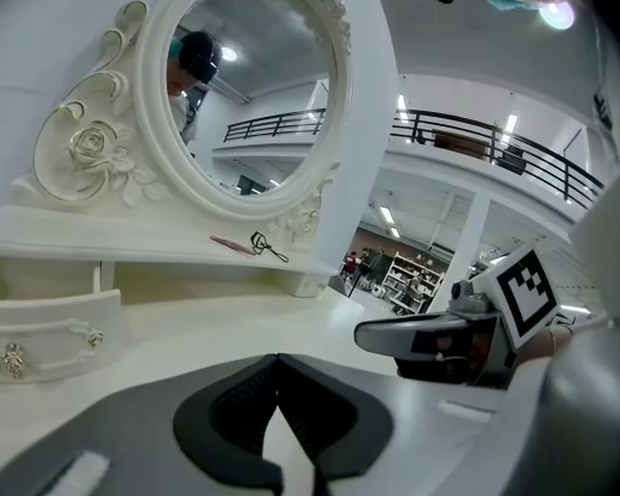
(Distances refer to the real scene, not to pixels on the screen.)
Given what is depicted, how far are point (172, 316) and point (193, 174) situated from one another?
0.722ft

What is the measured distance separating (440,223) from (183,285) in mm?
5305

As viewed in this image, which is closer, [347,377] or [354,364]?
[347,377]

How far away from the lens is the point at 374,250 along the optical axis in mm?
5292

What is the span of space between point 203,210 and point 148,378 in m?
0.273

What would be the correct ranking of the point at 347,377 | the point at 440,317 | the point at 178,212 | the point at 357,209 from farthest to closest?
1. the point at 357,209
2. the point at 178,212
3. the point at 440,317
4. the point at 347,377

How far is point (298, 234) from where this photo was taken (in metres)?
0.543

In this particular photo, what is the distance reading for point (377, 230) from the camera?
17.326 feet

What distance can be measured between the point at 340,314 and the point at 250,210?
1.172 ft

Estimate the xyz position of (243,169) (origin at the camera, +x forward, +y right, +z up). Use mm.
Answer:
(4595, -1757, 2204)

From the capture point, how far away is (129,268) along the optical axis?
0.623ft

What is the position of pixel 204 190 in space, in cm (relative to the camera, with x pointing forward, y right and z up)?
(26.8, -17.5, 10.3)

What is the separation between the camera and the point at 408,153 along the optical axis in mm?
2751

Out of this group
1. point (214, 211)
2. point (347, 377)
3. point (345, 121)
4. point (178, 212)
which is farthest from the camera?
point (345, 121)

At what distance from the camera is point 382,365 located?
31.2cm

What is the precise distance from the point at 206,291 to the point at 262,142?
4948 mm

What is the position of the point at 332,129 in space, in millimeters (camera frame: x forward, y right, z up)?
(535, 80, 379)

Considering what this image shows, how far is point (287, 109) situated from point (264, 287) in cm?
501.6

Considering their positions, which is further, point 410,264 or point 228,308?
point 410,264

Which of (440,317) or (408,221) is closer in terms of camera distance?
(440,317)

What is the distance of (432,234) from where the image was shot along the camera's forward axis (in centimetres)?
461.8

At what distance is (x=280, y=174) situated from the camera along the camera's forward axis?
432.4 cm

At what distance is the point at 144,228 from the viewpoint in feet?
0.681
